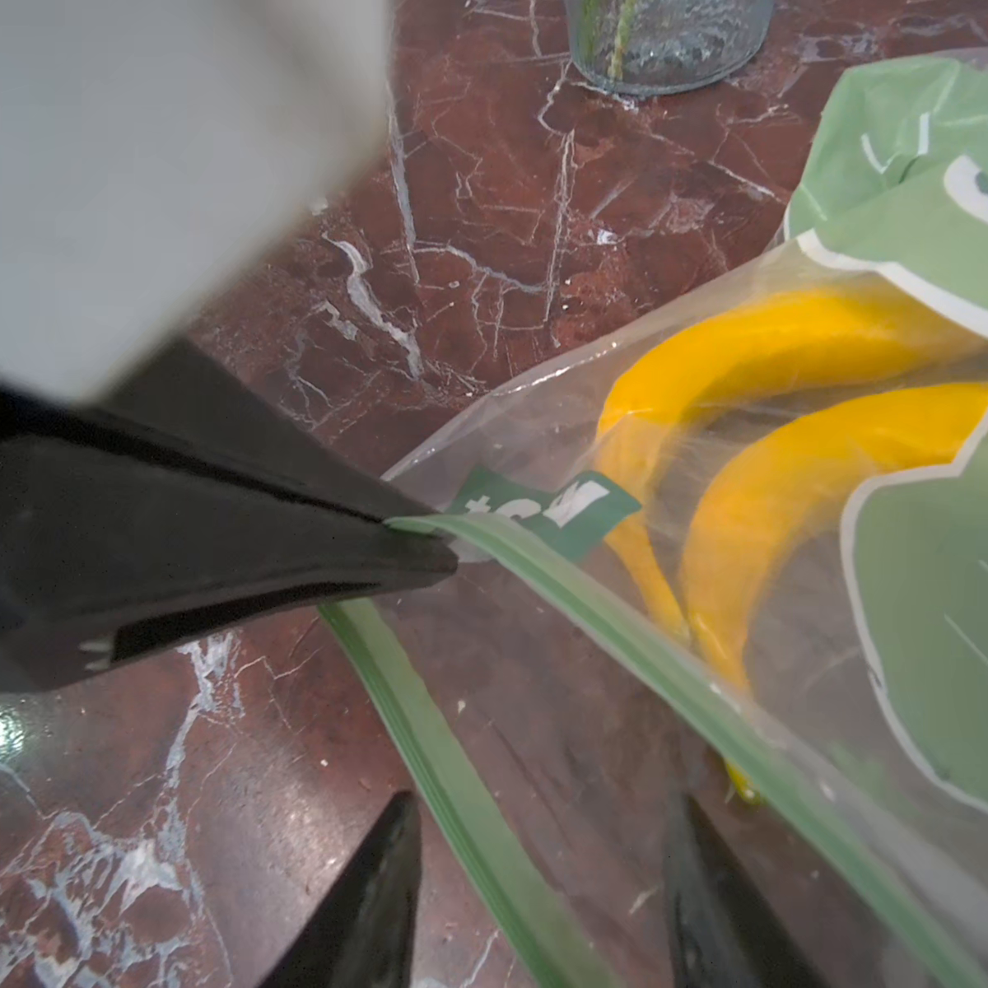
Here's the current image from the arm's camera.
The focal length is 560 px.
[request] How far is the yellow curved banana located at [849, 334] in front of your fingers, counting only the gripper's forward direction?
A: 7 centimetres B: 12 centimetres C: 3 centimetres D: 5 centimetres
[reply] B: 12 centimetres
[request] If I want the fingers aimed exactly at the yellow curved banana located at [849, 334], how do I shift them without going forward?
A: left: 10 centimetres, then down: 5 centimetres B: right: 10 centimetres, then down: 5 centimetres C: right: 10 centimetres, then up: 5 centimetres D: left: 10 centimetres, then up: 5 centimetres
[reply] C: right: 10 centimetres, then up: 5 centimetres
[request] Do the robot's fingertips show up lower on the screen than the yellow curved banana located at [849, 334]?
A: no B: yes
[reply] B: yes
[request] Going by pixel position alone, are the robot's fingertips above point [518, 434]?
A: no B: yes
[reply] A: no
